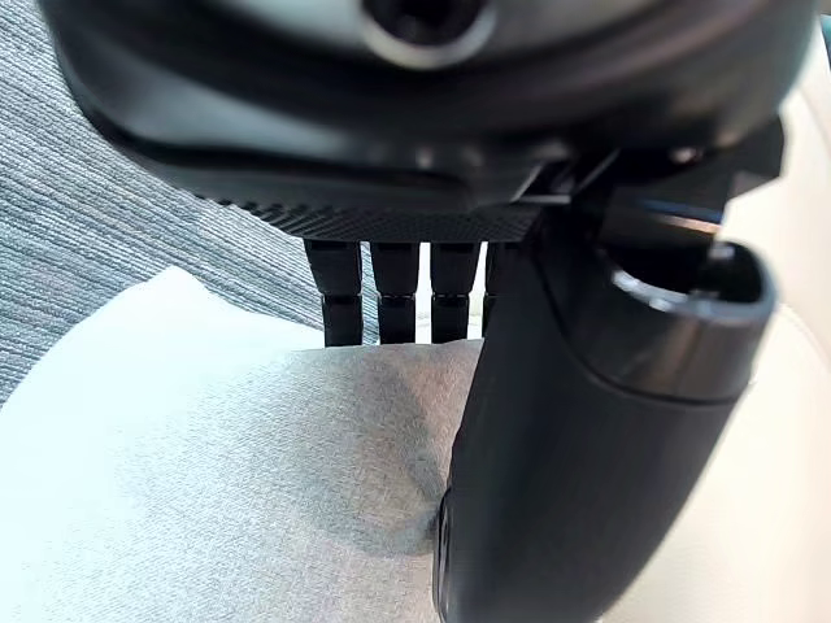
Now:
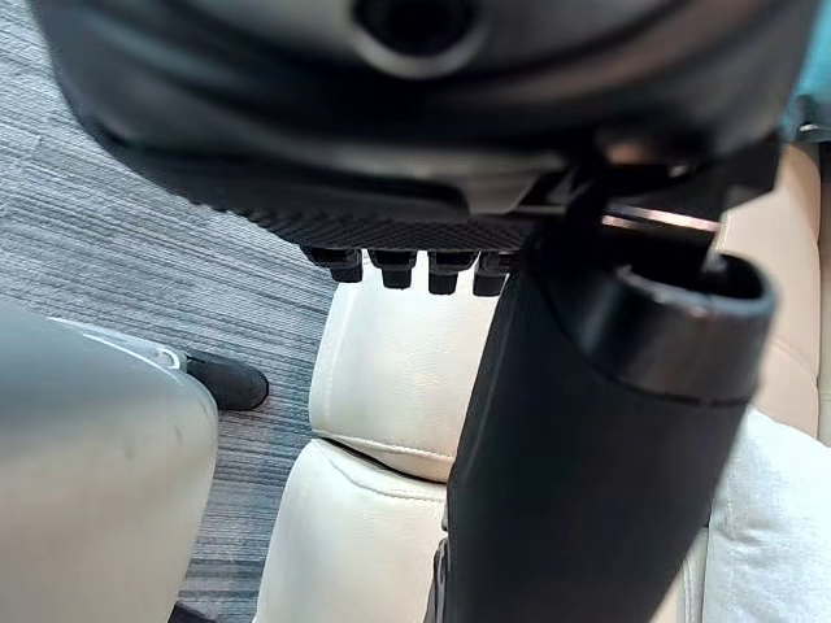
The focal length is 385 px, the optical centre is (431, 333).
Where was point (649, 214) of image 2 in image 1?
moved
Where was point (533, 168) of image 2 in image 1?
on the gripper
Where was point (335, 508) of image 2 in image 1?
out of view
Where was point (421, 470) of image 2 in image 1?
out of view
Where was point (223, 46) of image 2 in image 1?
on the gripper
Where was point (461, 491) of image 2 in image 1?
on the gripper
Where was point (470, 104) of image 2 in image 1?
on the gripper
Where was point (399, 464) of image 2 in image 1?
out of view
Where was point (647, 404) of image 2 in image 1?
on the gripper
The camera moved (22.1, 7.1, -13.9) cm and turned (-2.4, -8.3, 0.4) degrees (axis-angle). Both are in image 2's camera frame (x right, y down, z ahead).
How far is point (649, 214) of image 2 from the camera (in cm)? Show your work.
Match in image 1: it moved, so can't triangulate
Depth ≈ 5.0 cm
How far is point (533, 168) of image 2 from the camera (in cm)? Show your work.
Match in image 1: it moves with the camera, so can't triangulate
Depth ≈ 4.9 cm
